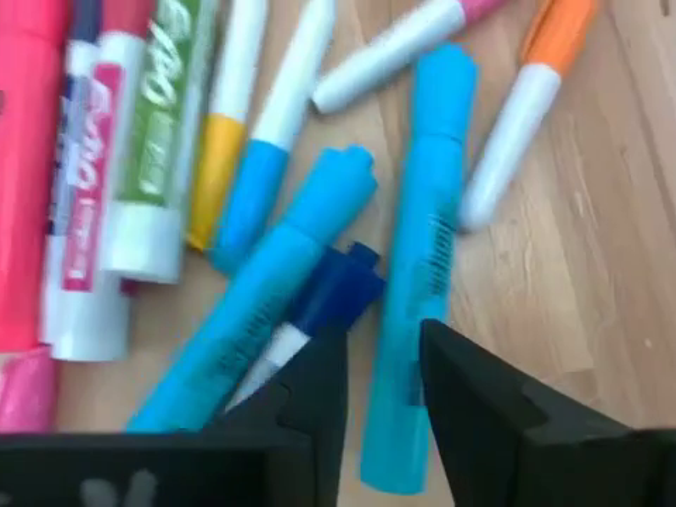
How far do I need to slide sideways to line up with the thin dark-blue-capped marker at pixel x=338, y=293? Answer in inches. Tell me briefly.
0.4 inches to the left.
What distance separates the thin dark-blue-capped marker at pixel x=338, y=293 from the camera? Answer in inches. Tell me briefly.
Depth: 4.7 inches.
